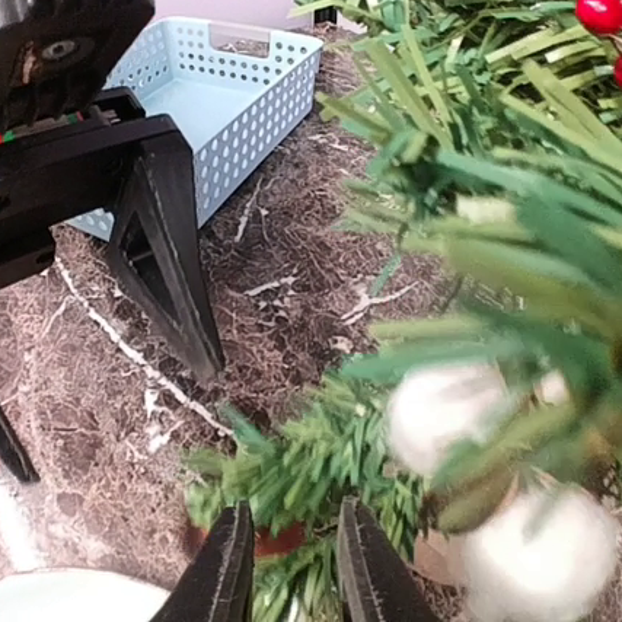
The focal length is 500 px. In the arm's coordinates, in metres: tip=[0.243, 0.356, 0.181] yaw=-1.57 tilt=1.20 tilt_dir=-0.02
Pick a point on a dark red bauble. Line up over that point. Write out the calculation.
Dark red bauble: at (600, 9)
Going straight down, the gripper lands at: (290, 555)
Gap right in the image ≈ 0.045 m
Gap up in the image ≈ 0.047 m
Image right, in the arm's axes = (cos(yaw), sin(yaw)) = (cos(-1.57), sin(-1.57)) = (0.001, -1.000)
Image up, in the arm's axes = (-sin(yaw), cos(yaw)) = (1.000, 0.001)
Move = gap right × image right + gap up × image up = 0.045 × (0.001, -1.000) + 0.047 × (1.000, 0.001) = (0.047, -0.045) m
Target = tip + move = (0.243, 0.356) + (0.047, -0.045) = (0.290, 0.311) m
Distance to move = √(0.047² + (-0.045)²) = 0.065 m
Lined up to begin with (within 0.02 m)? 0.065 ≥ 0.02, so no
